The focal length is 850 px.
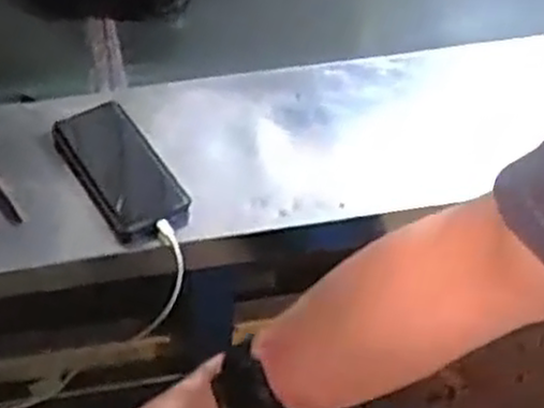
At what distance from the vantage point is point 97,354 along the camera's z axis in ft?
4.471

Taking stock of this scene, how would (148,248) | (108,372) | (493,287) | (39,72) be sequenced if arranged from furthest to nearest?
(108,372) → (39,72) → (148,248) → (493,287)

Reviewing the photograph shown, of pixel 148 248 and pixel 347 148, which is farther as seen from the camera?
pixel 347 148

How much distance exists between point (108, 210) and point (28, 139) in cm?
13.8

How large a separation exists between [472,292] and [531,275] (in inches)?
1.36

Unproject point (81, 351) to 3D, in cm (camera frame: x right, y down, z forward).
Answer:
(-30.9, 23.9, 136.1)

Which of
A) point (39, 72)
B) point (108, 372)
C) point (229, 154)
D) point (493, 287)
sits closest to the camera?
point (493, 287)

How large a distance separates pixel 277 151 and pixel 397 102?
16.0cm

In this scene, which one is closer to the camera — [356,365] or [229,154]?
[356,365]

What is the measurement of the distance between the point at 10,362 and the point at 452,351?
0.967 meters

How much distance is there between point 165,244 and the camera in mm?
839

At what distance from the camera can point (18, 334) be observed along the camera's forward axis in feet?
4.115

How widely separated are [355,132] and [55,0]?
433 millimetres

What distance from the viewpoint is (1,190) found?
2.857 ft

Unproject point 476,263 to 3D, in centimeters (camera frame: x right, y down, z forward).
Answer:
(11.8, 3.4, 49.0)

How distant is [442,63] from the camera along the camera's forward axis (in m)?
0.996

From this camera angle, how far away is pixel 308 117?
3.180 ft

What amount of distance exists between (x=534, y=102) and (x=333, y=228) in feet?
1.010

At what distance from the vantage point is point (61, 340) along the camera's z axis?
1293 mm

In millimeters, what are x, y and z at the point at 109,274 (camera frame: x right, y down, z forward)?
(-163, 71, 845)

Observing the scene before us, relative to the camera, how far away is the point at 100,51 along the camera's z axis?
106.3cm

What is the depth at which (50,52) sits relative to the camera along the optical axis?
4.094ft

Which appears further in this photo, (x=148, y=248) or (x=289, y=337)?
(x=148, y=248)
